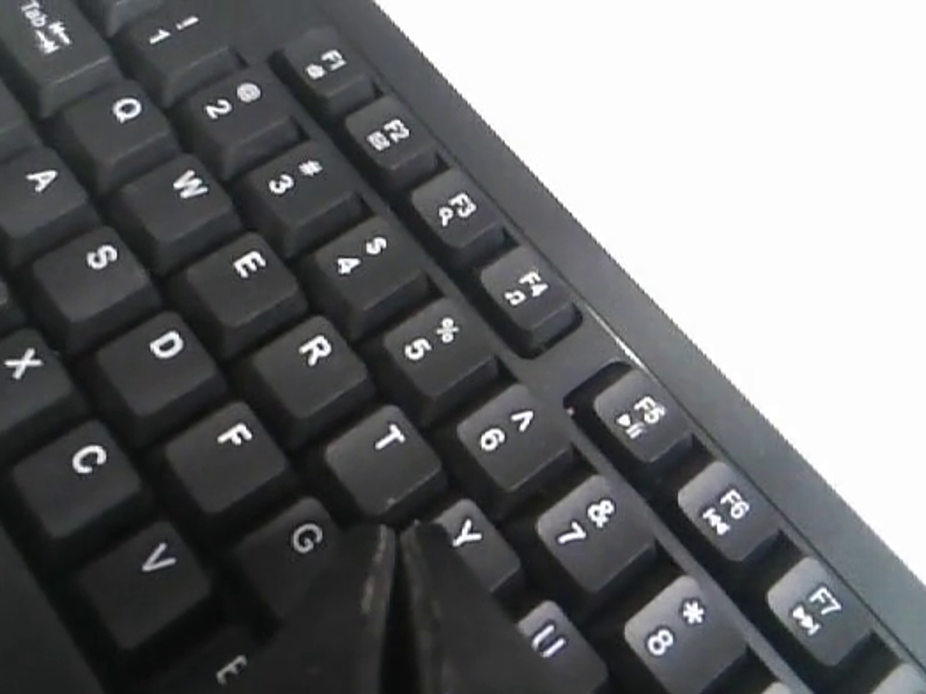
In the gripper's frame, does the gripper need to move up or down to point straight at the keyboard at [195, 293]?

up

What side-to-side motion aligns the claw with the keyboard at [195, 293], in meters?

left 0.03

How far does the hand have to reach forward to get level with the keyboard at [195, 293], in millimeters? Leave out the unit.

36

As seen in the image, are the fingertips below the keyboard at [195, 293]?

yes

